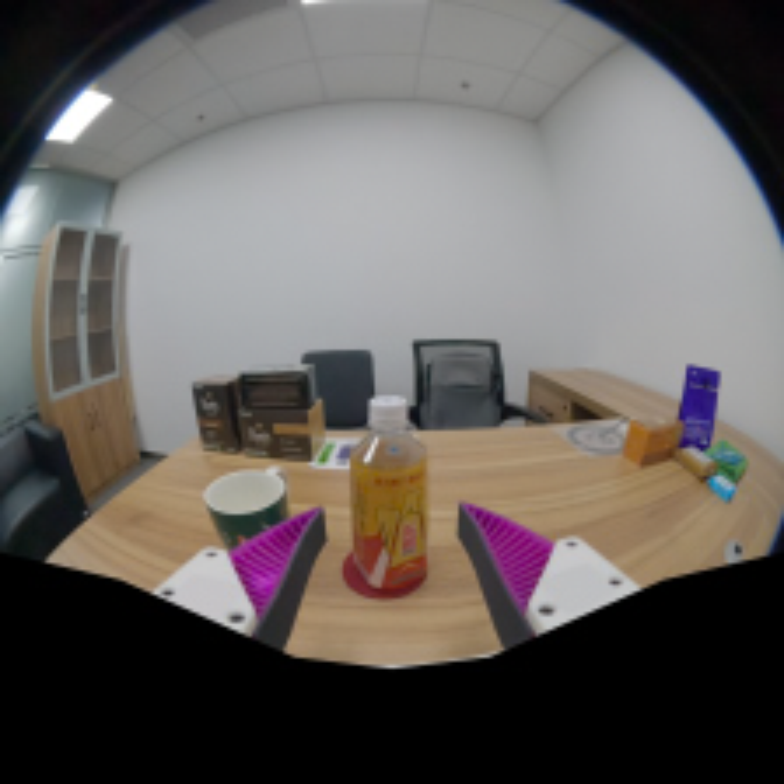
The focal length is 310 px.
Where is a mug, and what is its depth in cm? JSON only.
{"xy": [246, 495], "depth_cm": 30.9}
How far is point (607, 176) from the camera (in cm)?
99.0
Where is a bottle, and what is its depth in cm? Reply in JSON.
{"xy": [386, 467], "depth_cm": 21.9}
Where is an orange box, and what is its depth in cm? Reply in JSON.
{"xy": [649, 442], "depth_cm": 41.4}
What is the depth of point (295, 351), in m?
1.716
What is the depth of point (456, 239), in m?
1.619
